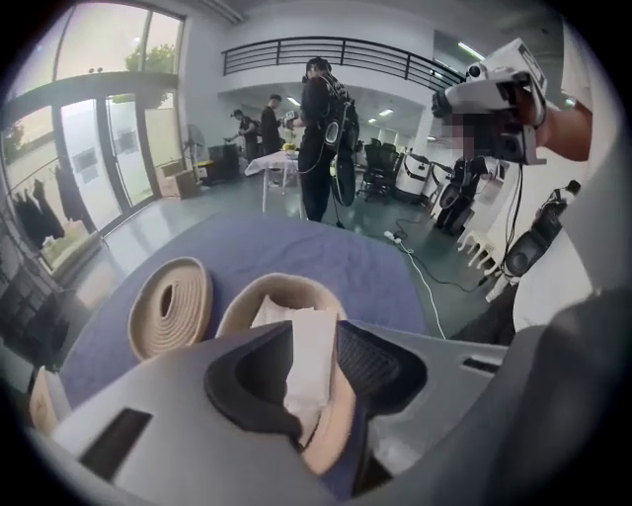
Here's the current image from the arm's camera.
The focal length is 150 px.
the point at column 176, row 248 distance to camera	31cm
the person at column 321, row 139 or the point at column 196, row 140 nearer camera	The person at column 321, row 139
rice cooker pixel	No rice cooker visible
